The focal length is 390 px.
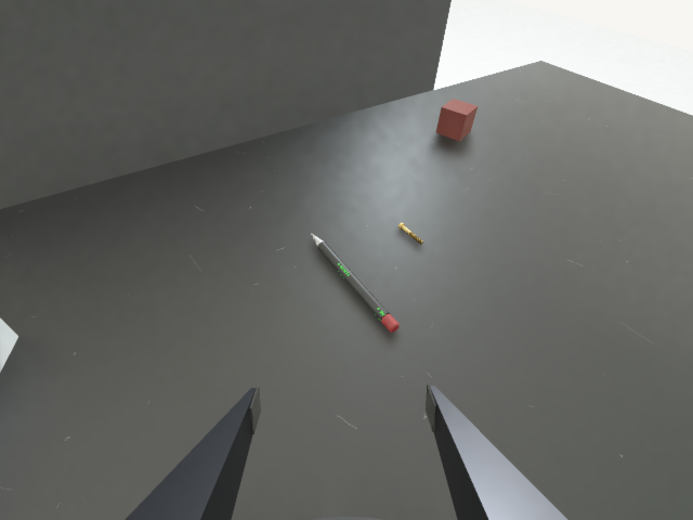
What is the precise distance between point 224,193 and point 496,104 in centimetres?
42.6

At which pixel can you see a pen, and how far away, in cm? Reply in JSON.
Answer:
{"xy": [357, 286], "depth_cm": 30.4}

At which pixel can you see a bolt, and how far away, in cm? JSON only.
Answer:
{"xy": [409, 233], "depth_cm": 35.7}

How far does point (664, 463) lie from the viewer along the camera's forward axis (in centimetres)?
22.8

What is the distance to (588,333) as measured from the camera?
292 mm

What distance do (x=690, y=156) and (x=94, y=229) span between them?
68.5cm

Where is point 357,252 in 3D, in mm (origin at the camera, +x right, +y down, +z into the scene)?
(10, -6, 342)

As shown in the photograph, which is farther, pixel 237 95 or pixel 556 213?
pixel 237 95

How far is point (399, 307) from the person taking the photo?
30.2cm

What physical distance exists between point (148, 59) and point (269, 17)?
207 mm

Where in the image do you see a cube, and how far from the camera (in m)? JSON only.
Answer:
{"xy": [456, 119], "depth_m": 0.480}

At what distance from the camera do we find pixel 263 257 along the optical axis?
13.15 inches

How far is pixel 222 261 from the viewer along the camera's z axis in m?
0.328

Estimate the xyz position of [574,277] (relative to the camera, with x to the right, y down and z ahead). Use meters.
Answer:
(0.195, 0.015, 0.332)

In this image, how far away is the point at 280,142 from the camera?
0.473 m

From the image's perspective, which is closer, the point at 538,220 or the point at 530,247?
the point at 530,247

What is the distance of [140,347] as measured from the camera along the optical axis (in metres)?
0.268

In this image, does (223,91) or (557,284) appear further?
(223,91)

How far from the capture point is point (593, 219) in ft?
1.280

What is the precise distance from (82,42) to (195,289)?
1.498 feet
